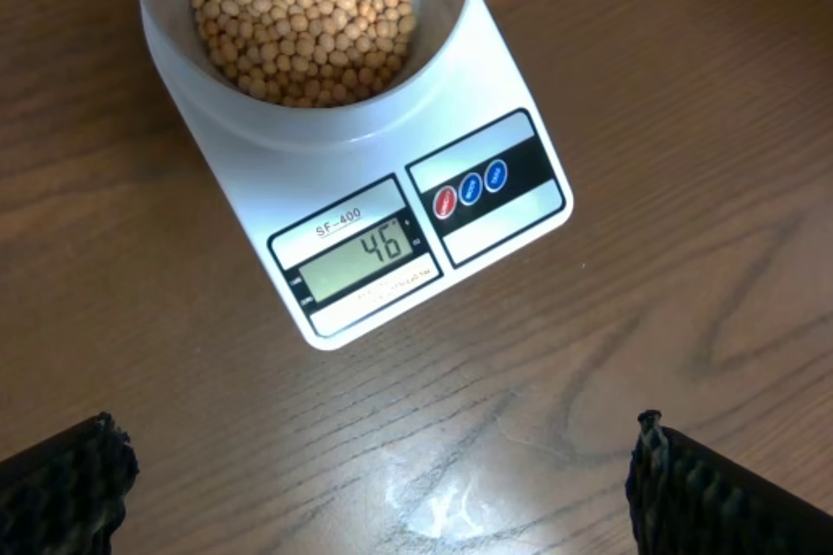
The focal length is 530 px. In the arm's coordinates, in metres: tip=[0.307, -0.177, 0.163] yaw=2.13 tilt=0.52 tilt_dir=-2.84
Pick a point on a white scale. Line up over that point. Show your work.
White scale: at (393, 189)
Going straight down, the gripper lands at: (333, 350)
Gap right in the picture ≈ 0.025 m
Gap up in the picture ≈ 0.078 m
Picture right, in the arm's axes = (cos(yaw), sin(yaw)) = (cos(2.13), sin(2.13)) = (-0.531, 0.848)
Picture up, in the arm's axes = (-sin(yaw), cos(yaw)) = (-0.848, -0.531)
Move = gap right × picture right + gap up × picture up = 0.025 × (-0.531, 0.848) + 0.078 × (-0.848, -0.531) = (-0.079, -0.020) m
Target = tip + move = (0.307, -0.177) + (-0.079, -0.020) = (0.228, -0.197) m
Length of the move = √((-0.079)² + (-0.020)²) = 0.081 m
Lined up to begin with (within 0.02 m)? 0.081 ≥ 0.02, so no
